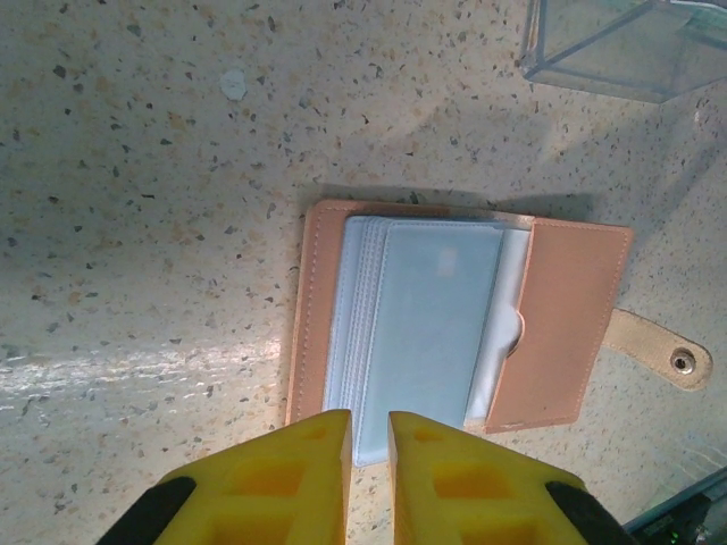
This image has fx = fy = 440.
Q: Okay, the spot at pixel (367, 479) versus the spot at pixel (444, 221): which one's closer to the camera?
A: spot at pixel (444, 221)
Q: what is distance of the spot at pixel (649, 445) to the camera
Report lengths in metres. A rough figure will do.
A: 0.35
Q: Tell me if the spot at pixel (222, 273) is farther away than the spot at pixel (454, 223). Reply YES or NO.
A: NO
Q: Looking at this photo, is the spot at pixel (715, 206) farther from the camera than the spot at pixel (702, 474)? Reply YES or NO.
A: NO
